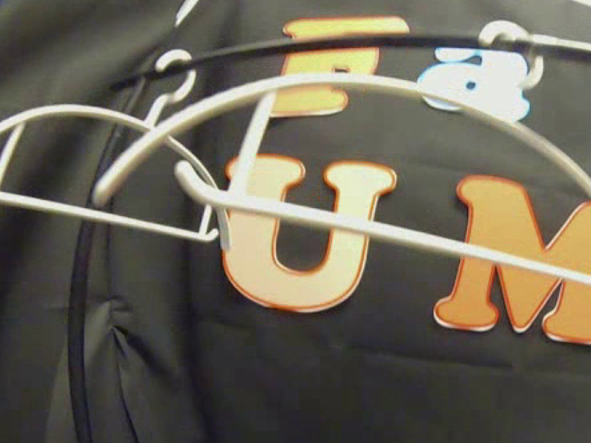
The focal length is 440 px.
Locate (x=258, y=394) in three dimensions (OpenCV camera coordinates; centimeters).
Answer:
(-9.4, 36.3, 77.5)

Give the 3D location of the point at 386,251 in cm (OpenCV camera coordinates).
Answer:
(15.9, 6.0, 73.2)

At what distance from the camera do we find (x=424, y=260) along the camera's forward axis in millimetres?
708

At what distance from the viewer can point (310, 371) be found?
0.744 m

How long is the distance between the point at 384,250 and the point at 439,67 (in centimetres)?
41.4

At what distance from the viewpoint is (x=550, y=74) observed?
70.9 centimetres

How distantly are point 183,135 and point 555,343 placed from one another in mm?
857

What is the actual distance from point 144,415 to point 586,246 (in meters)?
0.970

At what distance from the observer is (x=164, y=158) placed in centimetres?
88.1

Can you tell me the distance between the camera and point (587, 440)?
0.555 metres

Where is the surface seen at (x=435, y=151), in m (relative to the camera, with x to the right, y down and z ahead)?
(0.235, -0.145, 0.721)

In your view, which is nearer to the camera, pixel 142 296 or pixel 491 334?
pixel 491 334

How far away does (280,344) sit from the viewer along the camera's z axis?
0.773 meters

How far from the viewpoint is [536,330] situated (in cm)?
63.1

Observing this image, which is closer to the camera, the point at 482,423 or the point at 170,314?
the point at 482,423

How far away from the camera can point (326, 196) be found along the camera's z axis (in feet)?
2.482

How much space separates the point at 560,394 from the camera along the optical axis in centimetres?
59.4

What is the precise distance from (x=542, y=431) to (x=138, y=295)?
869 millimetres

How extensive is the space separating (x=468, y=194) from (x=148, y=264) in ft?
2.143

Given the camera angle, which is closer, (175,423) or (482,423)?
(482,423)

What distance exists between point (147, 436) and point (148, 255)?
16.45 inches
